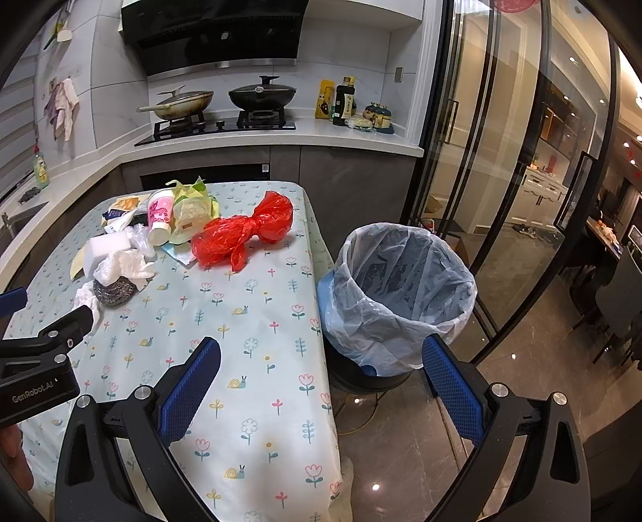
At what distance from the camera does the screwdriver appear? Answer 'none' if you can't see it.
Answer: none
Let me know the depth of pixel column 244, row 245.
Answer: 411 mm
